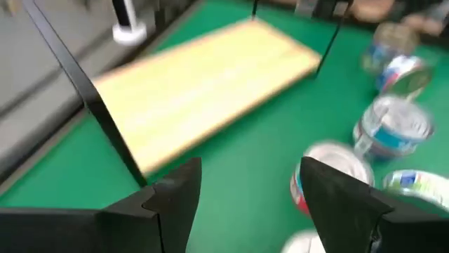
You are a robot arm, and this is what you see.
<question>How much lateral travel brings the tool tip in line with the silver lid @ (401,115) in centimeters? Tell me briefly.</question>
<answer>25.0 centimetres to the right or so.</answer>
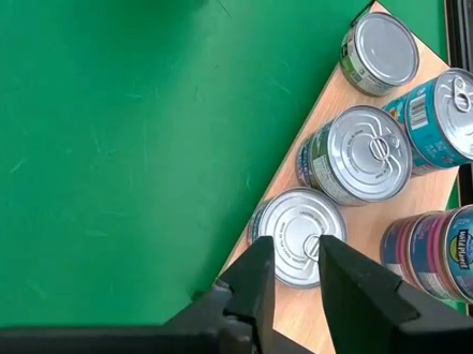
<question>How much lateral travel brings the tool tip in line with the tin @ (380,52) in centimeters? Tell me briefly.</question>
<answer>11.5 centimetres to the right or so.</answer>
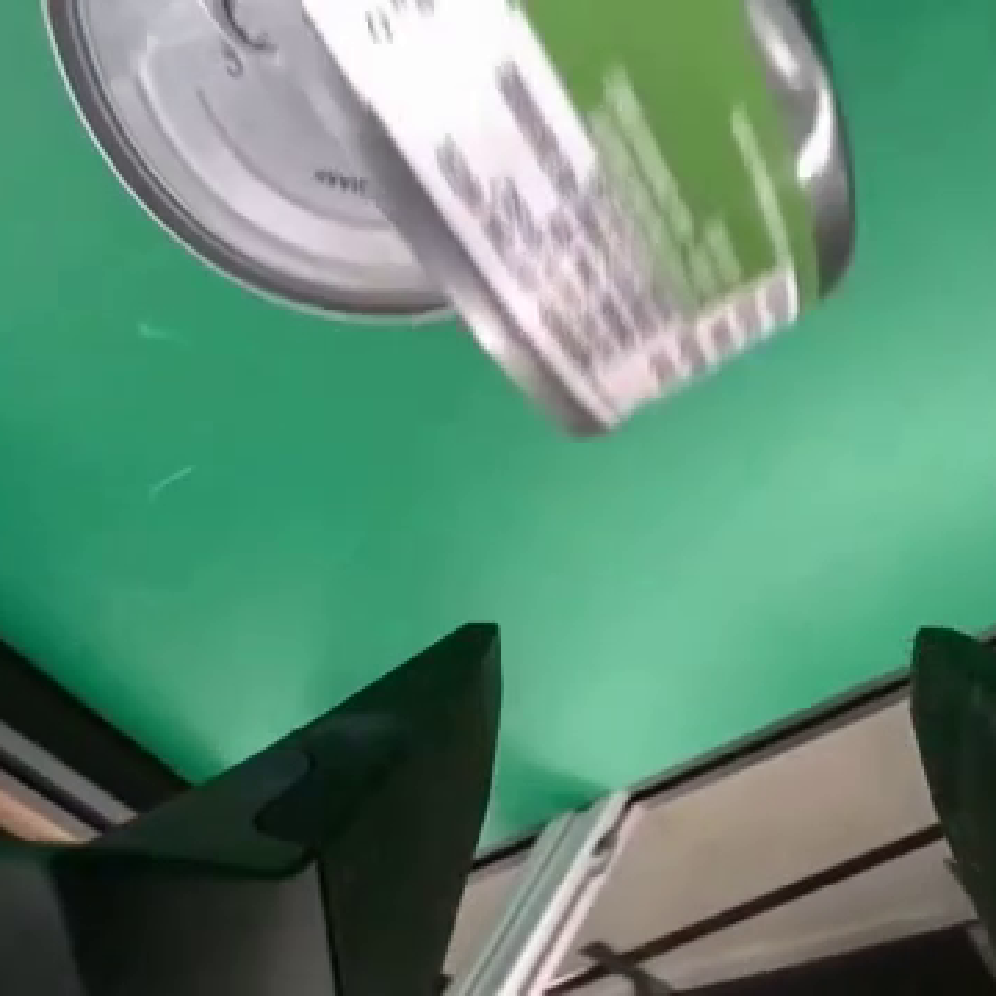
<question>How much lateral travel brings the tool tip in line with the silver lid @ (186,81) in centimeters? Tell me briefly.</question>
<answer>7.1 centimetres to the left or so.</answer>
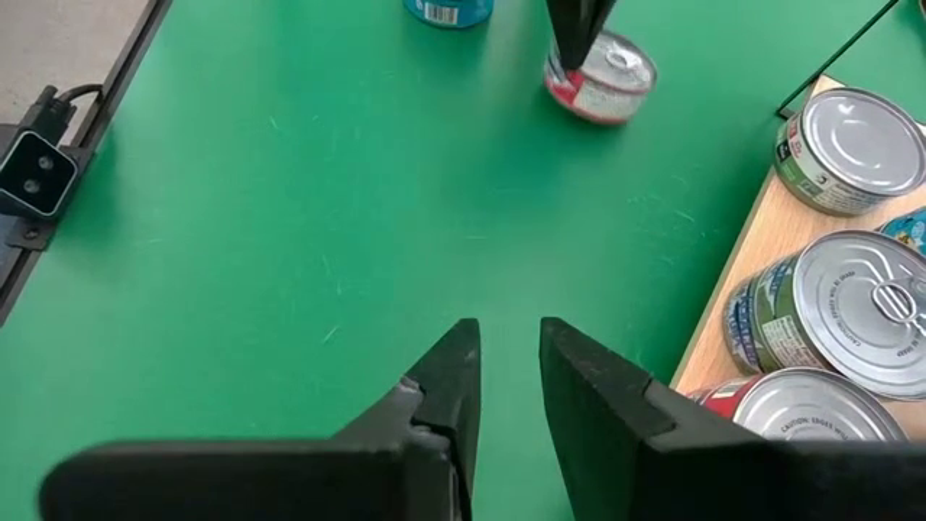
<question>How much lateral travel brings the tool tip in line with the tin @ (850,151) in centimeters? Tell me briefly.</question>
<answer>24.2 centimetres to the right or so.</answer>
